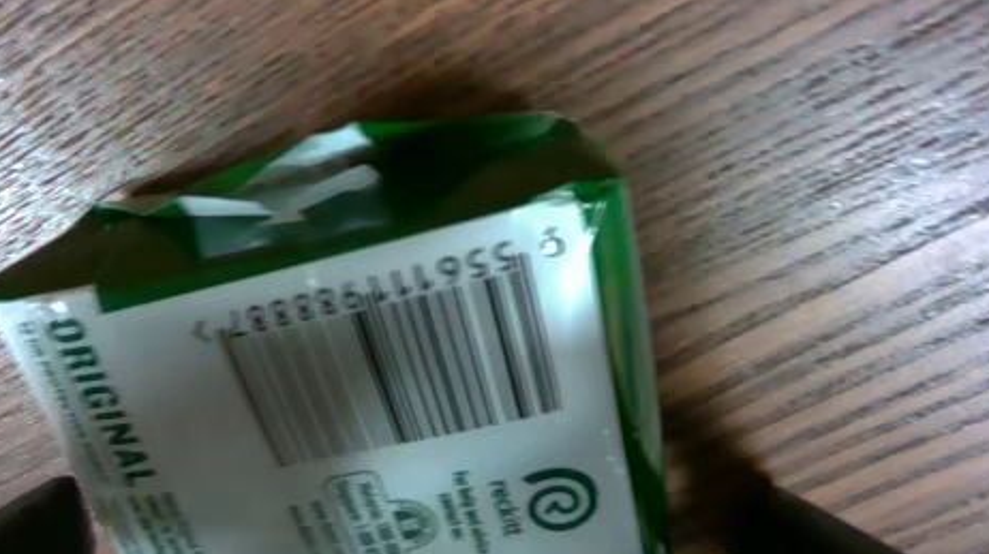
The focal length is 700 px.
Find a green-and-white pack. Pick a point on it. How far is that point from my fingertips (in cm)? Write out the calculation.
Where the fingertips would meet: at (426, 513), depth ≈ 9.5 cm
Green-and-white pack: at (328, 336), depth ≈ 5.6 cm
Forward = object depth - fingertip depth = 5.6 - 9.5 = -3.9 cm
Right of the fingertips ≈ -0.8 cm
Down from the fingertips ≈ -2.9 cm
Straight-line distance = √(forward² + right² + down²) = √((-3.9)² + (-0.8)² + (-2.9)²) = 4.9 cm
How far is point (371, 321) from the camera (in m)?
0.06
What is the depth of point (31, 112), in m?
0.08
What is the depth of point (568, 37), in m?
0.07
